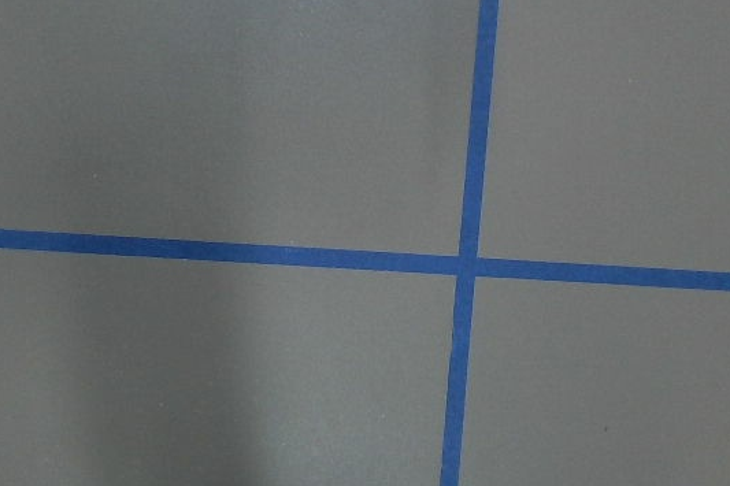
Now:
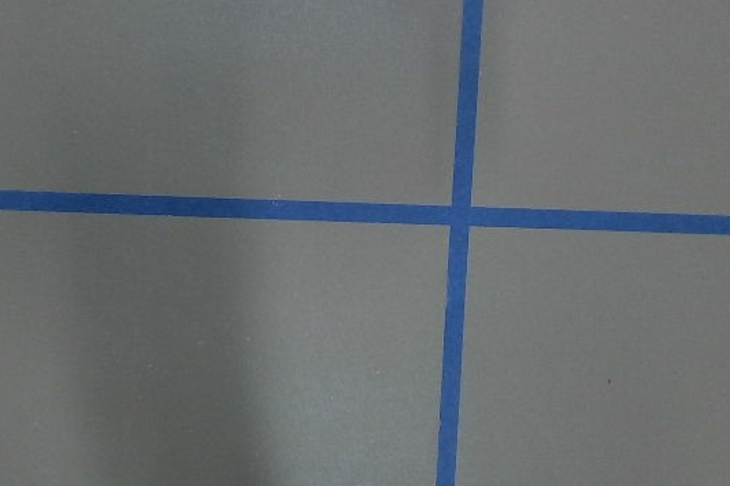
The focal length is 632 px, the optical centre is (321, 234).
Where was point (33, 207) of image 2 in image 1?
[46, 247]
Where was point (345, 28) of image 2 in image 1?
[361, 80]
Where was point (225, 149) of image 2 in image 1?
[239, 195]
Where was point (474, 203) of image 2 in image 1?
[481, 254]
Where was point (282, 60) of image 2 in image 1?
[298, 110]
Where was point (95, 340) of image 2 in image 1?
[104, 379]
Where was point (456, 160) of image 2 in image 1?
[465, 212]
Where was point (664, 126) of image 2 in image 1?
[667, 184]
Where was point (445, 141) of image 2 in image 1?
[455, 193]
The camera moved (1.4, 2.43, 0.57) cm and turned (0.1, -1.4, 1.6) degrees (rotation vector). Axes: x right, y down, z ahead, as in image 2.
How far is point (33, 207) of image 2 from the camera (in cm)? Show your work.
In image 1: (46, 247)
Lens distortion: small
Without the rotation = (46, 247) rotated by (-0.1, 1.4, -1.6) degrees = (65, 255)
Shift in y = 255 - 207 = 48 px
Pixels from centre = 255 - 234 = 21 px
Depth = (focal length * move down - pixels from centre * move ahead) / shift = (632 * 2.43 - 21 * 0.57) / 48 = (1535.76 - 11.97) / 48 = 1523.79 / 48 = 31.7 cm
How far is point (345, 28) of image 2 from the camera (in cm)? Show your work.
In image 1: (361, 80)
Lens distortion: small
Without the rotation = (361, 80) rotated by (-0.1, 1.4, -1.6) degrees = (372, 80)
Shift in y = 80 - 28 = 52 px
Pixels from centre = 80 - 234 = -154 px
Depth = (focal length * move down - pixels from centre * move ahead) / shift = (632 * 2.43 - (-154) * 0.57) / 52 = (1535.76 - (-87.78)) / 52 = 1623.54 / 52 = 31.2 cm
